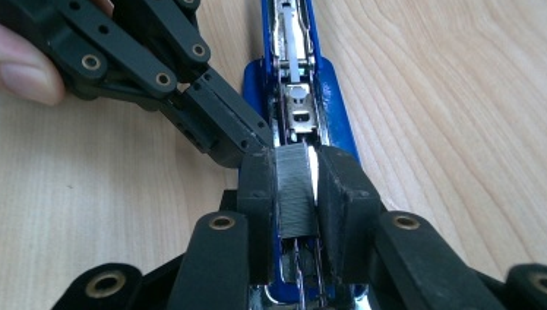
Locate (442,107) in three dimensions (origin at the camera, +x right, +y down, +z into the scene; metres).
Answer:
(0.092, -0.026, 0.173)

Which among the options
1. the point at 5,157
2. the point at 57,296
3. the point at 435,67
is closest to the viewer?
the point at 57,296

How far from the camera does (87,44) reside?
0.122 meters

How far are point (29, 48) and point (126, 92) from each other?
0.122 feet

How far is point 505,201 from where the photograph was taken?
0.477 feet

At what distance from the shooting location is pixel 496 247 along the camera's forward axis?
0.443 ft

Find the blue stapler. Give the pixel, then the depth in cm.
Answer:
[293, 78], 14.4 cm

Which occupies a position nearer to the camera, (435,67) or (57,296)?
(57,296)

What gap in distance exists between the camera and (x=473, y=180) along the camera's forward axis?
0.151m

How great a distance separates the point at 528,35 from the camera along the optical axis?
0.653 feet

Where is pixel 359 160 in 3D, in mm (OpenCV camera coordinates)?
(41, 2, 152)

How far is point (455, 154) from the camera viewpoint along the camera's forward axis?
0.519 ft

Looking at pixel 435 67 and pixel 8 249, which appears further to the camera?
pixel 435 67

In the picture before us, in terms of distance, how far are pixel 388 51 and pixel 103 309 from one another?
0.195 meters

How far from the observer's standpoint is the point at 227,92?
5.67 inches

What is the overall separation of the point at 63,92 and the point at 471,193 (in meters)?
0.186

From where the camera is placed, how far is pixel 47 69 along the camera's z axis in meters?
0.123

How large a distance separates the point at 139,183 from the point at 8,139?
0.079 meters
